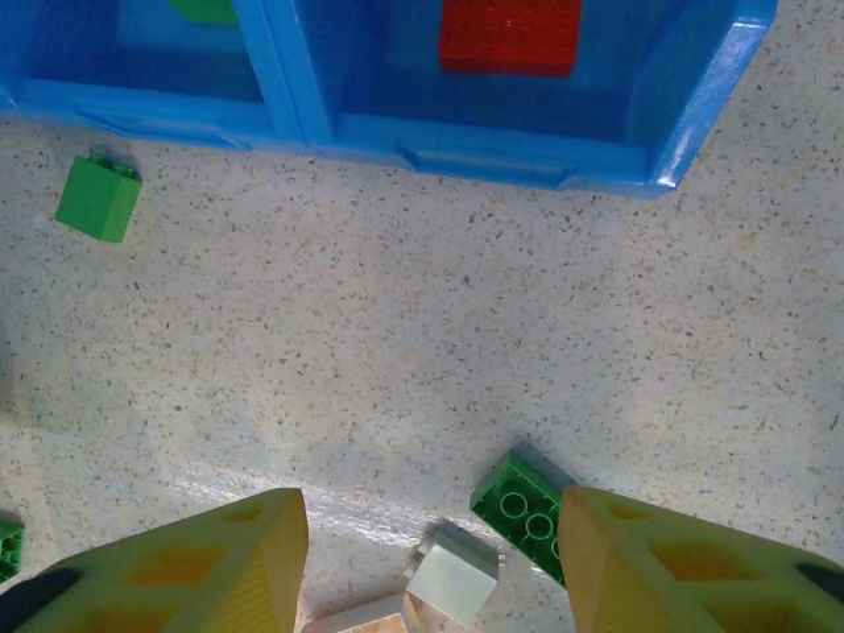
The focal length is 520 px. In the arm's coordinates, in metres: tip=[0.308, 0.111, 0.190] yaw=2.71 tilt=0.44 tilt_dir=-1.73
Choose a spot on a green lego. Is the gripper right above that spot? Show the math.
Green lego: pixel (528, 514)
Spot straight below the gripper: (474, 376)
Offset right in the image ≈ 0.027 m
Offset up in the image ≈ -0.067 m
Image right, in the arm's axes = (cos(yaw), sin(yaw)) = (cos(2.71), sin(2.71)) = (-0.908, 0.418)
Image up, in the arm's axes = (-sin(yaw), cos(yaw)) = (-0.418, -0.908)
Move = offset right * image right + offset up * image up = 0.027 * (-0.908, 0.418) + (-0.067) * (-0.418, -0.908) = (0.003, 0.072) m
Target = tip + move = (0.308, 0.111) + (0.003, 0.072) = (0.311, 0.183) m
Distance to move = sqrt(0.003^2 + 0.072^2) = 0.072 m
Lined up (within 0.02 m)? 0.072 >= 0.02, so no
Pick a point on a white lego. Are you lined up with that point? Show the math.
White lego: pixel (452, 580)
Spot straight below the gripper: (474, 376)
Offset right in the image ≈ -0.011 m
Offset up in the image ≈ -0.105 m
Image right, in the arm's axes = (cos(yaw), sin(yaw)) = (cos(2.71), sin(2.71)) = (-0.908, 0.418)
Image up, in the arm's axes = (-sin(yaw), cos(yaw)) = (-0.418, -0.908)
Move = offset right * image right + offset up * image up = -0.011 * (-0.908, 0.418) + (-0.105) * (-0.418, -0.908) = (0.054, 0.091) m
Target = tip + move = (0.308, 0.111) + (0.054, 0.091) = (0.362, 0.202) m
Distance to move = sqrt(0.054^2 + 0.091^2) = 0.106 m
Lined up (within 0.02 m)? 0.106 >= 0.02, so no
